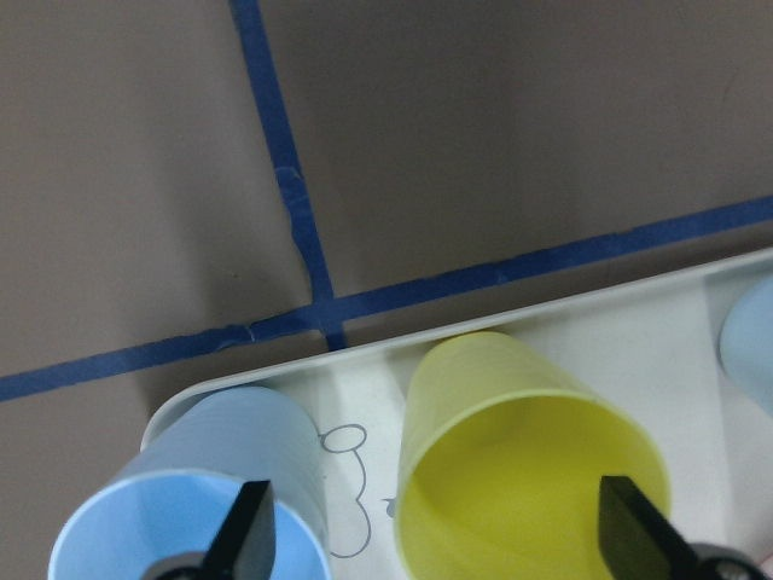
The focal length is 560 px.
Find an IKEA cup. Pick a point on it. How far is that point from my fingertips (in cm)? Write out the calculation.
Where the fingertips would meet: at (433, 492), depth ≈ 16.0 cm
IKEA cup: at (511, 444), depth ≈ 21.9 cm
Forward = object depth − fingertip depth = 21.9 − 16.0 = 5.9 cm
Right of the fingertips ≈ 3.5 cm
Down from the fingertips ≈ 0.2 cm
Total distance = √(forward² + right² + down²) = √(5.9² + 3.5² + 0.2²) = 6.9 cm
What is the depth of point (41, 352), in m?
0.225
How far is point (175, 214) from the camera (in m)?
0.216
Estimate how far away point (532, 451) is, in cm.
21.1
